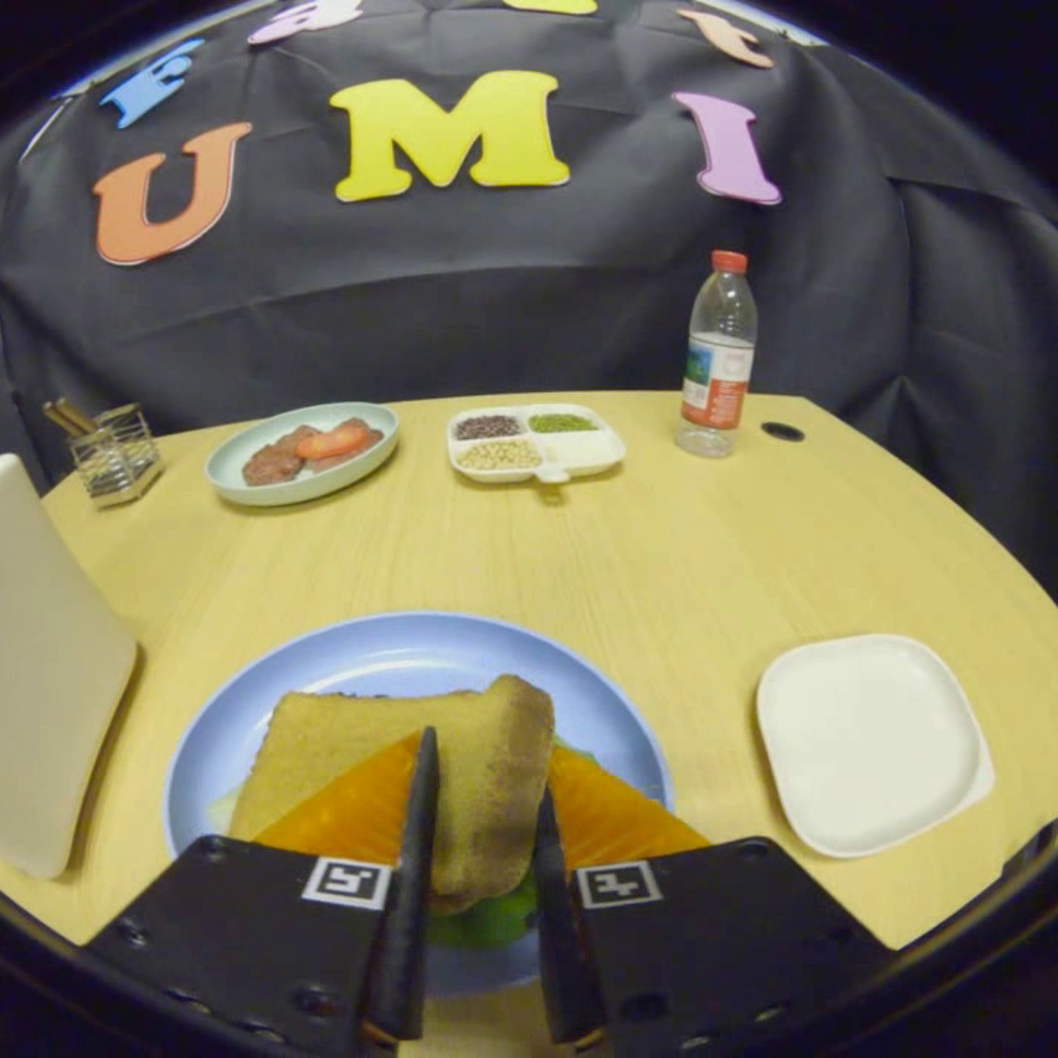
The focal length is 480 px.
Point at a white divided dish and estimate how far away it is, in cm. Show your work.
Location: (573, 453)
Edges: (447, 443), (622, 443)
Apparent span = 622 − 447 = 175 px
Actual span ≈ 17.1 cm
Depth = focal length × actual span / apparent span = 480 × 17.1 / 175 = 46.9 cm
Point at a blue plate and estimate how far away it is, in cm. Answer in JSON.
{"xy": [397, 656], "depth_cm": 22.8}
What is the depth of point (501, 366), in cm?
69.8
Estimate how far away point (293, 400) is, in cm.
67.7
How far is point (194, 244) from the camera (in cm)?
47.5
